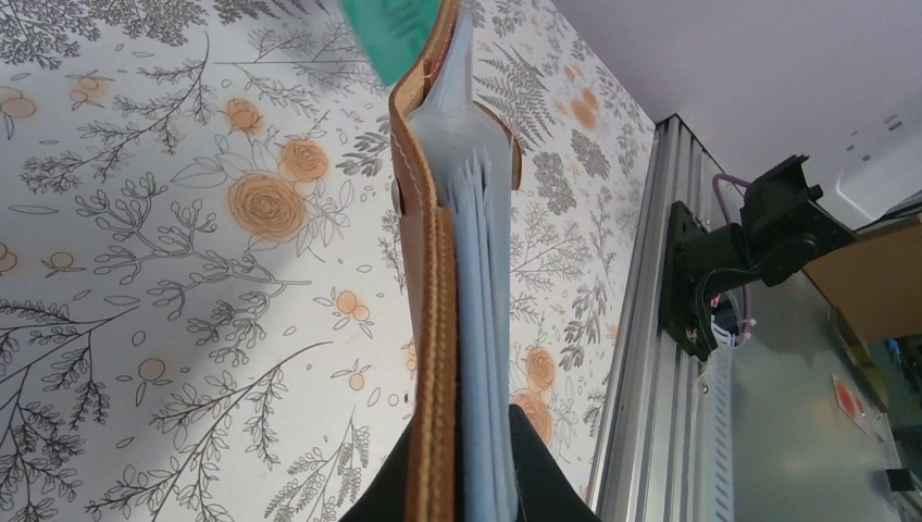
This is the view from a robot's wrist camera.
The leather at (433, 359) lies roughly 3.5 cm from the fingertips.
